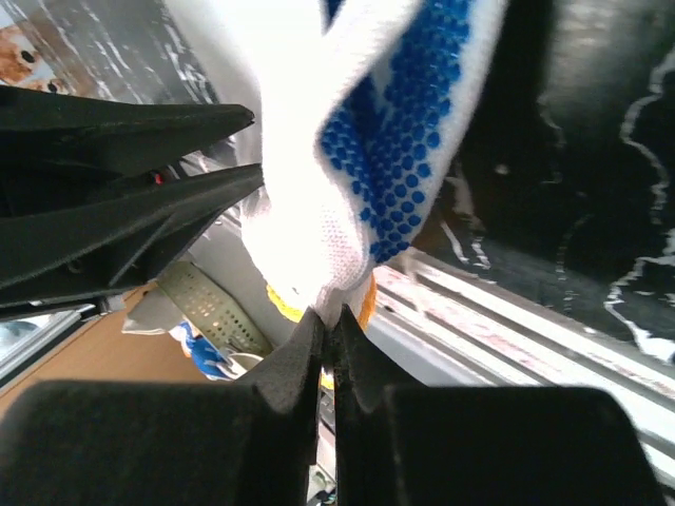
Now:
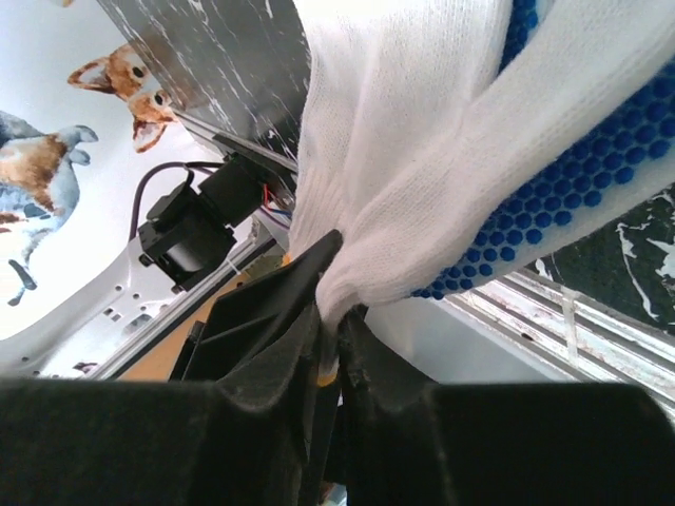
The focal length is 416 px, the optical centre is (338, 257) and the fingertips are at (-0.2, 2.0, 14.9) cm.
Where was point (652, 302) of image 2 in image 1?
[461, 244]
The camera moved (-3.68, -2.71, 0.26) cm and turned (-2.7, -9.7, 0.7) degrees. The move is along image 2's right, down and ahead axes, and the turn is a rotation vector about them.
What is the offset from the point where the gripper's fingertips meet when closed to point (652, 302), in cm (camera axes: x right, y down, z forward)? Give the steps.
In image 1: (461, 244)
Lens distortion: small
Without the rotation = (461, 244) rotated by (2.7, 9.7, -0.7) degrees = (543, 221)
Shift in x = 543 − 652 = -109 px
Pixels from centre = 543 − 338 = 205 px
Depth = (focal length × move right − pixels from centre × move ahead) / shift = (416 × (-3.68) − 205 × 0.26) / (-109) = (-1530.88 − 53.3) / (-109) = -1584.18 / (-109) = 14.5 cm
Right of the camera ≈ 11.1 cm
Down from the camera ≈ 1.6 cm
From the fingertips = (right, down, depth) − fingertips = (11.1, 1.6, 14.5) − (-0.2, 2.0, 14.9) = (11.3, -0.4, -0.4) cm
Would closing now pinch that exact spot? no
